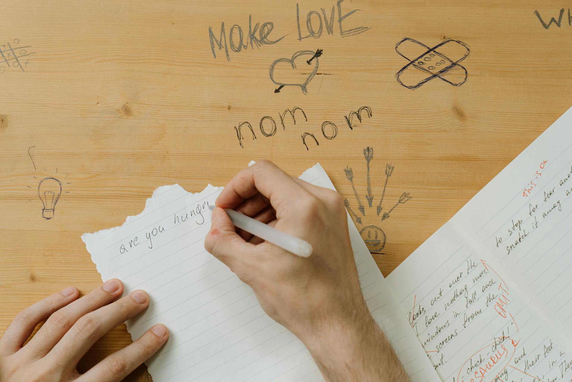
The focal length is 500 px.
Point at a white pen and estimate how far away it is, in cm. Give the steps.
Pixel: (269, 234)
Endpoints: (210, 205), (310, 252)
Span in pixels = √((310 - 210)² + (252 - 205)²) = 110 px
Actual span ≈ 11.5 cm
Depth = focal length × actual span / span in pixels = 500 × 11.5 / 110 = 52.3 cm
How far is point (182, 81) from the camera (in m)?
0.65
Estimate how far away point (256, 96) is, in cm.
64.5
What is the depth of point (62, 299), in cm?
59.5
